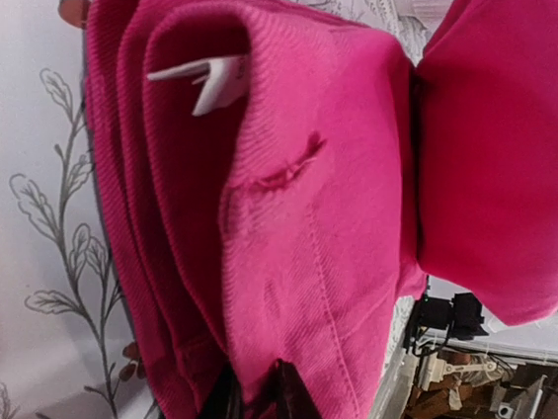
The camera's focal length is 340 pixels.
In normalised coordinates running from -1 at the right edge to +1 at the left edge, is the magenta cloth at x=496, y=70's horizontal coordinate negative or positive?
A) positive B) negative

B) negative

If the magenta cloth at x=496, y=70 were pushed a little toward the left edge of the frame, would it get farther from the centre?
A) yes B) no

B) no

